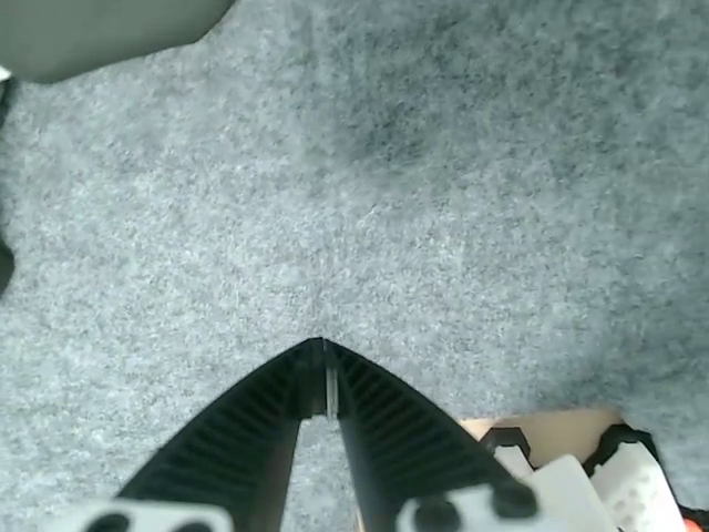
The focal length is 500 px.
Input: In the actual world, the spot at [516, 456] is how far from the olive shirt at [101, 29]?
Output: About 21.5 centimeters.
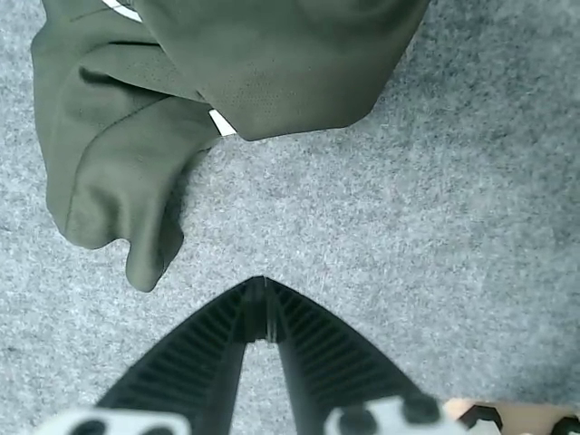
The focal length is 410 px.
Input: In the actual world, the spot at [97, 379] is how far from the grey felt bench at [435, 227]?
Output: About 22.0 centimeters.
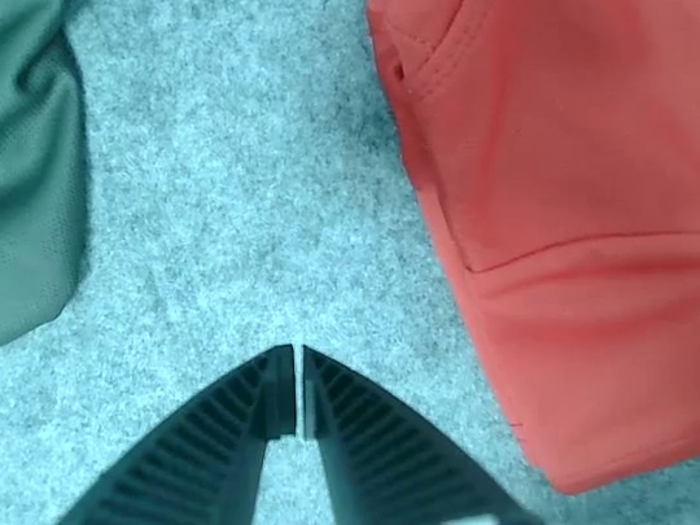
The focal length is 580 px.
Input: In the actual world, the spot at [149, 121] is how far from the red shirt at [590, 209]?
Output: About 14.3 centimeters.
